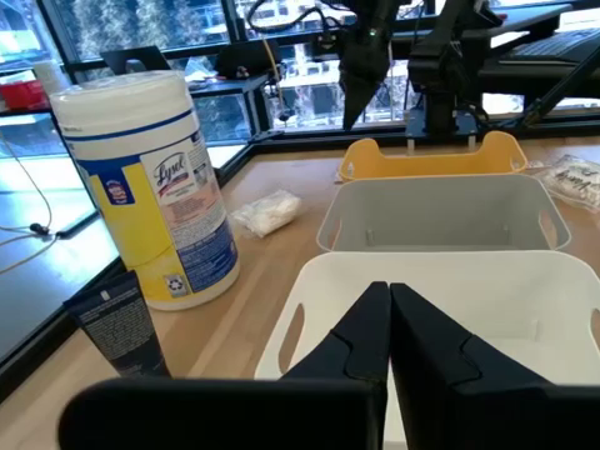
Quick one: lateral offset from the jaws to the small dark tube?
0.176 meters left, more or less.
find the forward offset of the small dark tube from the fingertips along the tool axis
The small dark tube: 0.143 meters.
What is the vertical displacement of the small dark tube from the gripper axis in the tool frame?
Looks like 0.091 meters down.
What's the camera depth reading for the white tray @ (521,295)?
The depth is 0.288 meters.
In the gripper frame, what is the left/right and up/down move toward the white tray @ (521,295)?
Go 0.113 meters right and 0.088 meters down.
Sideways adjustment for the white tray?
0.113 meters right, roughly.
